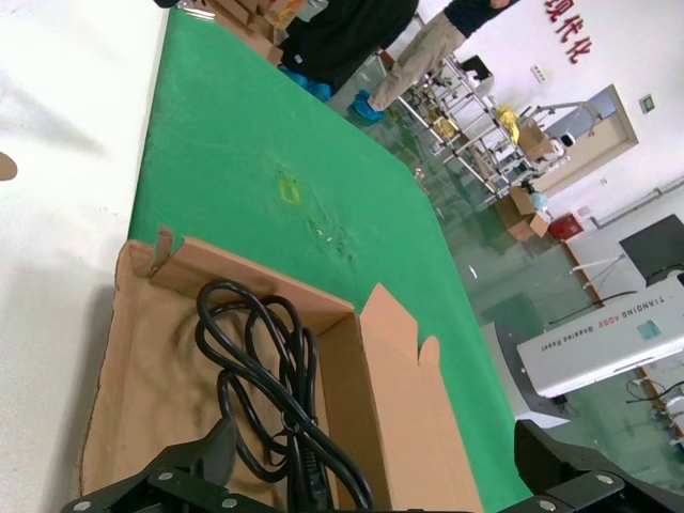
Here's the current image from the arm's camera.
**Question:** Is it the case that pixel column 448, row 445 is closer to the camera than pixel column 463, row 154?
Options: Yes | No
**Answer:** Yes

**Question:** What is the distance between pixel column 448, row 445 and pixel column 490, row 52, measured point to point?
Options: 5.44 m | 2.82 m
**Answer:** 5.44 m

**Question:** Tell me the distance from the camera to pixel column 490, row 52.
Options: 4.93 m | 9.79 m
**Answer:** 4.93 m

**Question:** For the log: distance between pixel column 565, row 315 and pixel column 84, row 76?
Options: 10.70 m | 5.28 m
**Answer:** 5.28 m

**Question:** Work out how far pixel column 573, row 433 is from the camera's viewpoint.
Options: 16.00 m | 3.18 m | 5.45 m | 9.34 m
**Answer:** 3.18 m

**Question:** What's the distance from my viewpoint to pixel column 449, row 98?
Options: 4.39 m | 2.92 m
**Answer:** 4.39 m

